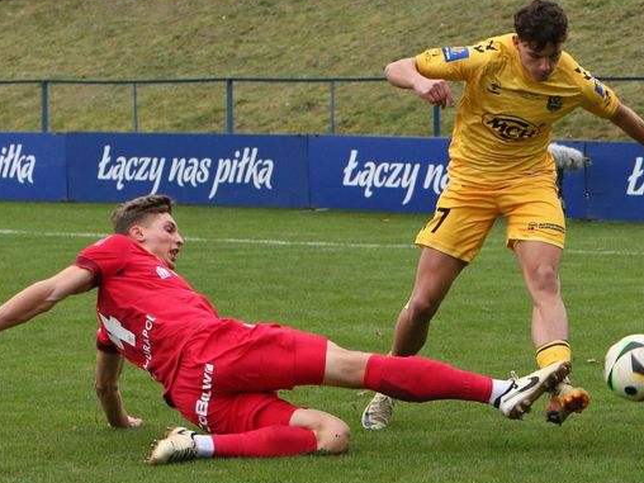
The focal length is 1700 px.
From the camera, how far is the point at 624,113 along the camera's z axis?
8662 mm

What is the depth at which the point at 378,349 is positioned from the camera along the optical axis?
11051 mm

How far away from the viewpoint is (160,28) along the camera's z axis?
3610 centimetres

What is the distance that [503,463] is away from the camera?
743cm

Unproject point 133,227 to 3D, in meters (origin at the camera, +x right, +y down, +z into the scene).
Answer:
(-0.89, -0.07, 7.98)

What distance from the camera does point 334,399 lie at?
9.24 meters

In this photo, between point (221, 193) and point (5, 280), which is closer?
point (5, 280)

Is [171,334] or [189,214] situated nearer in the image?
[171,334]

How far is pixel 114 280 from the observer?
773cm

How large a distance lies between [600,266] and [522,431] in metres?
8.01

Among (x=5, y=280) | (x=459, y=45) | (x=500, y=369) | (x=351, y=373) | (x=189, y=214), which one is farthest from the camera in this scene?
(x=459, y=45)

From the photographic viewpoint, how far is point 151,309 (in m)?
7.64

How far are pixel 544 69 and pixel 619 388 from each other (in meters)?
1.57

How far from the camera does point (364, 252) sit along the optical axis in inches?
696

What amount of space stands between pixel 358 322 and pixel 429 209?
415 inches

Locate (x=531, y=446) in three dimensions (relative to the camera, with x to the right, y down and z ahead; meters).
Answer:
(0.97, 0.95, 7.82)

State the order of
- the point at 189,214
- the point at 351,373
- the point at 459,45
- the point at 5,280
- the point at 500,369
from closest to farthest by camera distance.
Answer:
the point at 351,373 → the point at 500,369 → the point at 5,280 → the point at 189,214 → the point at 459,45

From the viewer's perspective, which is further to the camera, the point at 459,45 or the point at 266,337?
the point at 459,45

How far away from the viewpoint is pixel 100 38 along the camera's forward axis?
36.7m

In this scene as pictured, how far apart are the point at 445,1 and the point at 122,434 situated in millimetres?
24398

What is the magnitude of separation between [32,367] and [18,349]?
75 cm

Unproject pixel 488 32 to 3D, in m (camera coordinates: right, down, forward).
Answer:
(2.93, -3.67, 29.74)

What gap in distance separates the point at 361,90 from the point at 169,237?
21.0 metres
